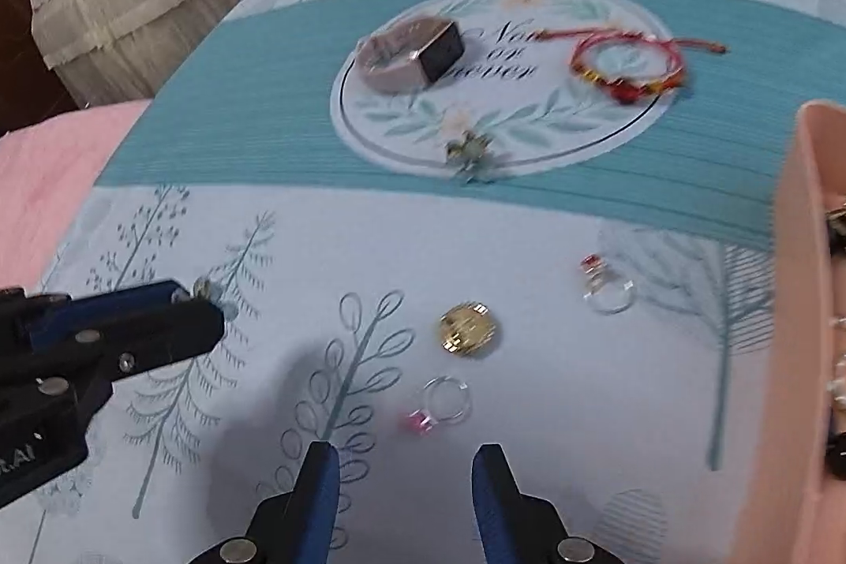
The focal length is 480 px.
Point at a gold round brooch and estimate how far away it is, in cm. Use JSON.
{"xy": [468, 328], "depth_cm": 17.1}
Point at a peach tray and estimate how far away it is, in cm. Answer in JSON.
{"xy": [792, 368], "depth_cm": 10.7}
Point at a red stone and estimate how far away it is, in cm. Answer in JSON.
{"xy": [591, 264], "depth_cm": 16.5}
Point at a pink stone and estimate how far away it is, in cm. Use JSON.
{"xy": [440, 403], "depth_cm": 16.7}
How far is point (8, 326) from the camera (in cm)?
11.8
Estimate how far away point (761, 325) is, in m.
0.137
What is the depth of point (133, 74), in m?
1.374
